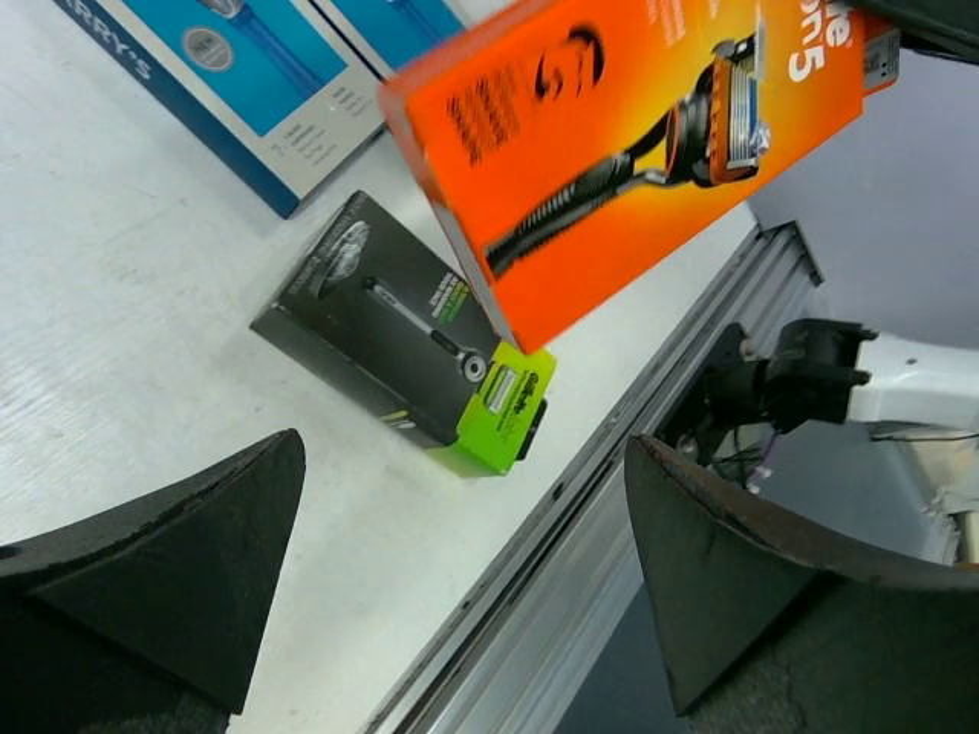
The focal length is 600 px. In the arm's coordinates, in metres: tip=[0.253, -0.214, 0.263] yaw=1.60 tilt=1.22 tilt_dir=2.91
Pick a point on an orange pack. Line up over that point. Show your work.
Orange pack: pixel (575, 136)
Where the gripper would land: (236, 486)
Error right in the image ~ 0.032 m
Error up in the image ~ 0.096 m
Image right, in the arm's axes = (cos(yaw), sin(yaw)) = (cos(1.60), sin(1.60)) = (-0.029, 1.000)
Image up, in the arm's axes = (-sin(yaw), cos(yaw)) = (-1.000, -0.029)
Move = error right * image right + error up * image up = 0.032 * (-0.029, 1.000) + 0.096 * (-1.000, -0.029) = (-0.097, 0.029) m
Target = tip + move = (0.253, -0.214) + (-0.097, 0.029) = (0.156, -0.185) m
Length of the move = sqrt((-0.097)**2 + 0.029**2) = 0.101 m
Lined up before moving (within 0.02 m)? 0.101 >= 0.02, so no
